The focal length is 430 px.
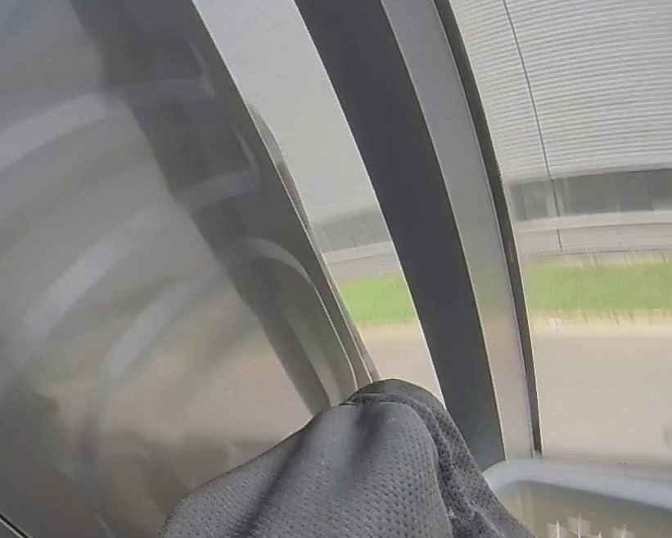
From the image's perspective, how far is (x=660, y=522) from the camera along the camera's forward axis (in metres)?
0.21

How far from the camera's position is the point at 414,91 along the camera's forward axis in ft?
0.96

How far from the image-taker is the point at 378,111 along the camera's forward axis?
308 millimetres

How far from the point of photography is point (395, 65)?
0.949 feet

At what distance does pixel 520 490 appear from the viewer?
0.27 meters

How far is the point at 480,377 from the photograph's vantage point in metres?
0.36

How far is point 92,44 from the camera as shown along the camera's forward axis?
23.1 cm

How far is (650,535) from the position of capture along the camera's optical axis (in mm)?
218

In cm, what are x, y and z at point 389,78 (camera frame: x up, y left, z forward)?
(13.1, -3.5, 29.5)

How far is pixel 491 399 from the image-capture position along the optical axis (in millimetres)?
368
